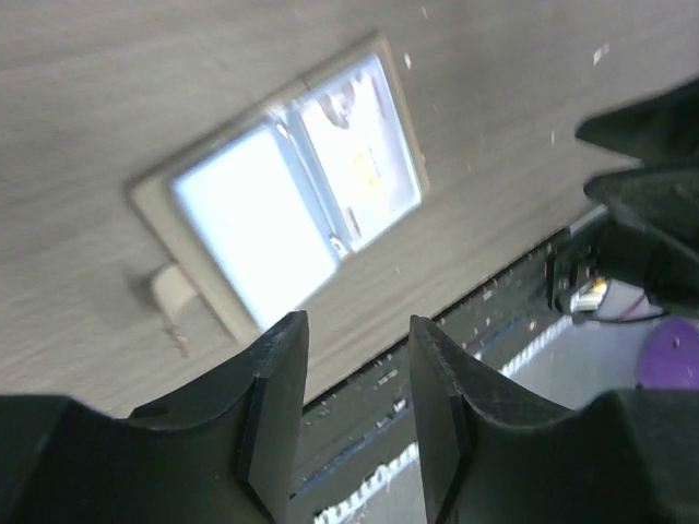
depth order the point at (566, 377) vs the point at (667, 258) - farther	the point at (566, 377)
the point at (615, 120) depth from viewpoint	0.242 m
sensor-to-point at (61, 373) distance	0.212 m
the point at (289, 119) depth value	0.234 m
